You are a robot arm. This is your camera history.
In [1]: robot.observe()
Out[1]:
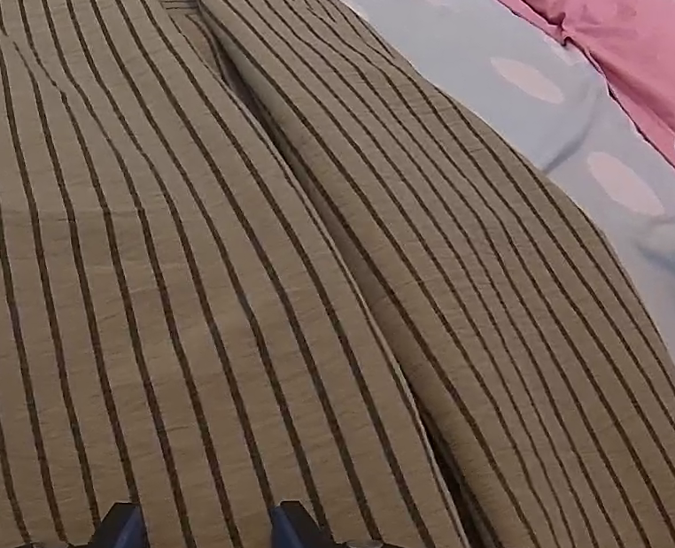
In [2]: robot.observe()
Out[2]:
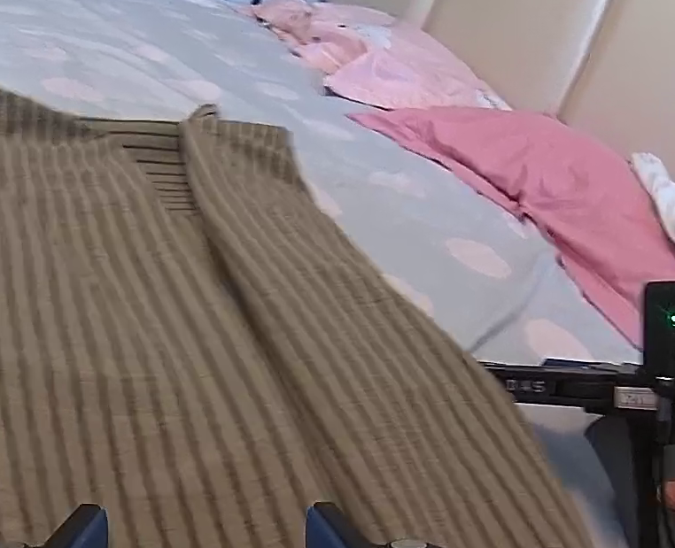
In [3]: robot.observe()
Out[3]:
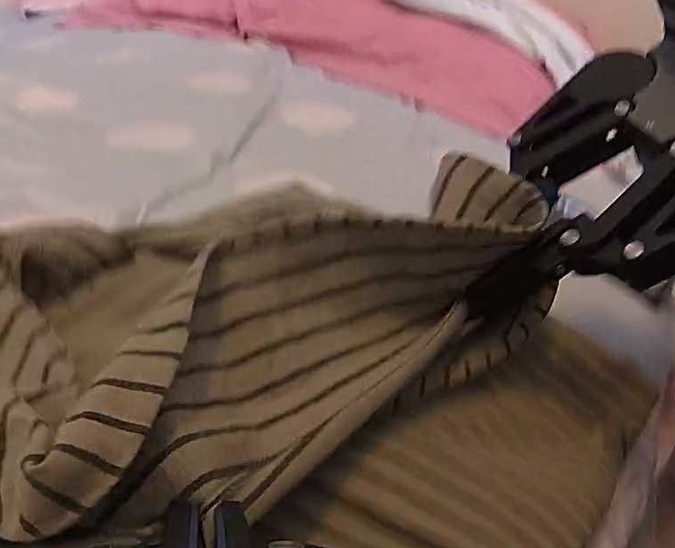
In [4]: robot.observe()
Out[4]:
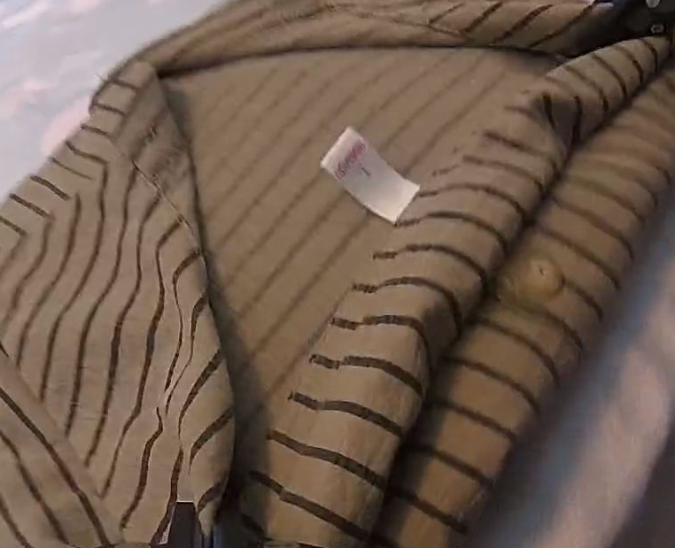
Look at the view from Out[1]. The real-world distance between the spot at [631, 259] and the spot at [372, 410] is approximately twenty-six centimetres.
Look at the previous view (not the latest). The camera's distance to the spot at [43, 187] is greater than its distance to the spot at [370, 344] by nineteen centimetres.
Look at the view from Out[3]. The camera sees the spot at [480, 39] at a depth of seventy-one centimetres.
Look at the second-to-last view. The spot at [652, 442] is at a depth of thirty centimetres.
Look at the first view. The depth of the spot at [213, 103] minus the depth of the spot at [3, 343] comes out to ten centimetres.
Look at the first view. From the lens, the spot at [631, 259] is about thirty-seven centimetres away.
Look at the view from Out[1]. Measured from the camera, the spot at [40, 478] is fourteen centimetres away.
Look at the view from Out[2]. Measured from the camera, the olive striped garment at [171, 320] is thirty-two centimetres away.
